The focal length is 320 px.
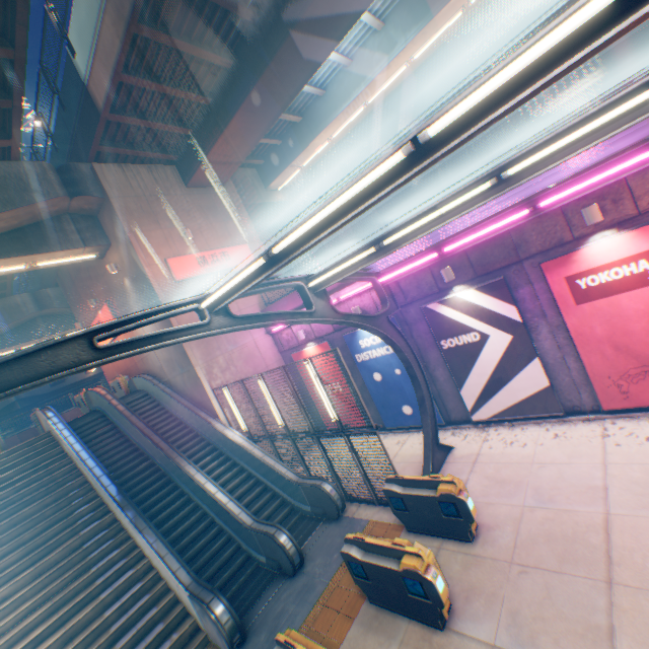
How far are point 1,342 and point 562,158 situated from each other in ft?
97.6

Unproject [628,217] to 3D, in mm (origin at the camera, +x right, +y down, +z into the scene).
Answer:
(6815, -2401, 7281)

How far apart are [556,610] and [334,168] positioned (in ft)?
129

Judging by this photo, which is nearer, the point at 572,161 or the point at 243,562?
the point at 572,161

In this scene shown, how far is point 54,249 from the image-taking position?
41.7 ft

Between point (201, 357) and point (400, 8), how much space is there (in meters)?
15.9

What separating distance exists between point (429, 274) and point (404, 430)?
645 cm

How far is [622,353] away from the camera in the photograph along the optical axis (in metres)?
8.05

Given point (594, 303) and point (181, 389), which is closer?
point (594, 303)

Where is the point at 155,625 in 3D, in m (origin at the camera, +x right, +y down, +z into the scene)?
(-4.09, 7.28, 7.86)

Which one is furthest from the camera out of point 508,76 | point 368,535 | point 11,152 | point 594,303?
point 11,152

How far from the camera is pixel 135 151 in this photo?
1366 cm

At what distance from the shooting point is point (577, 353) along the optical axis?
866 centimetres

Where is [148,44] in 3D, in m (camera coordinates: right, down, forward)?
(-5.47, -8.71, 10.09)

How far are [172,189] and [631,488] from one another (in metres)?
18.3

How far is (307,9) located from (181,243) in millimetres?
9555

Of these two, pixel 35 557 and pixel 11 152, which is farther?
pixel 11 152

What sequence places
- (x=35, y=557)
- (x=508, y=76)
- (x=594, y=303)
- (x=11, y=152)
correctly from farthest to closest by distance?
1. (x=11, y=152)
2. (x=35, y=557)
3. (x=594, y=303)
4. (x=508, y=76)

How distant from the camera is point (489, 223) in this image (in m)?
8.13

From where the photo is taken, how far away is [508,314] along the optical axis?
9.33 metres

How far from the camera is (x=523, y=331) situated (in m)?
9.23

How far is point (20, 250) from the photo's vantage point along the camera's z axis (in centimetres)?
1198

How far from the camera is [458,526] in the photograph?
711 cm
